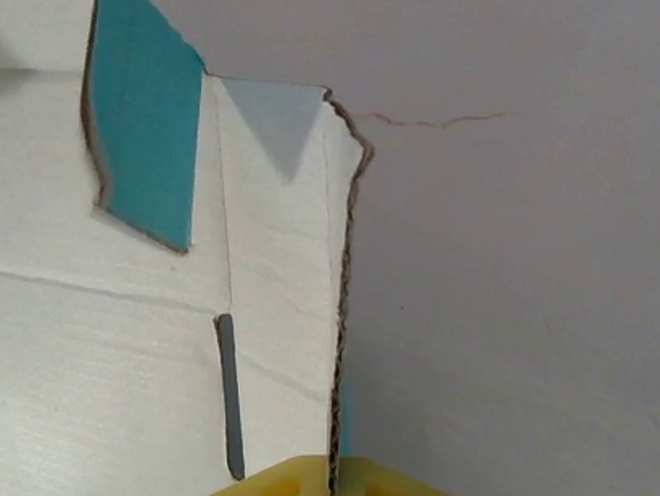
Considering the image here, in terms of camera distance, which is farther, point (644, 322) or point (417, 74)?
point (417, 74)

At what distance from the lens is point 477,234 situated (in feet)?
0.733

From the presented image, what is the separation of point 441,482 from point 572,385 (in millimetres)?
53

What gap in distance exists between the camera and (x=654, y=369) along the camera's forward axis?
0.673ft

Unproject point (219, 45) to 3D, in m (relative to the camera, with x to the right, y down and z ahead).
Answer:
(-0.044, -0.081, 0.255)

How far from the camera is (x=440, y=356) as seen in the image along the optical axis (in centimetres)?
21.2

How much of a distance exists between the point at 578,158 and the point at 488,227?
0.042 m

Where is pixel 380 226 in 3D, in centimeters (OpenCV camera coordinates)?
(1.8, -0.8, 22.7)

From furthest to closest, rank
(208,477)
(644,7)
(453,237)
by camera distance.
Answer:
(644,7), (453,237), (208,477)

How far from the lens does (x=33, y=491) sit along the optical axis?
0.692 ft

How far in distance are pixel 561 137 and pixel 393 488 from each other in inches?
7.22

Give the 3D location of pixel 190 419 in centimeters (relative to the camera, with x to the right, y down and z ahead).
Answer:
(-4.5, 5.6, 20.5)

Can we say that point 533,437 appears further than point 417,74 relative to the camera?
No

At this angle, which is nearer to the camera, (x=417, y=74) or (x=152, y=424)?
(x=152, y=424)

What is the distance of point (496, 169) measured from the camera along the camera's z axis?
230 mm

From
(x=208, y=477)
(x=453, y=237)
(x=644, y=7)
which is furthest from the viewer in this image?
(x=644, y=7)

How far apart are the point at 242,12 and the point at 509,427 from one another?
188mm

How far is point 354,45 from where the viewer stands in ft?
0.819

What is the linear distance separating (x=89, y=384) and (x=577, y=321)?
0.543 ft

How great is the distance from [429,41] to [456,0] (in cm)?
2.1

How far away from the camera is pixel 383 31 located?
0.821 feet

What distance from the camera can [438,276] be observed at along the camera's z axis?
0.220m

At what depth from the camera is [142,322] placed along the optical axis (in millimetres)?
210
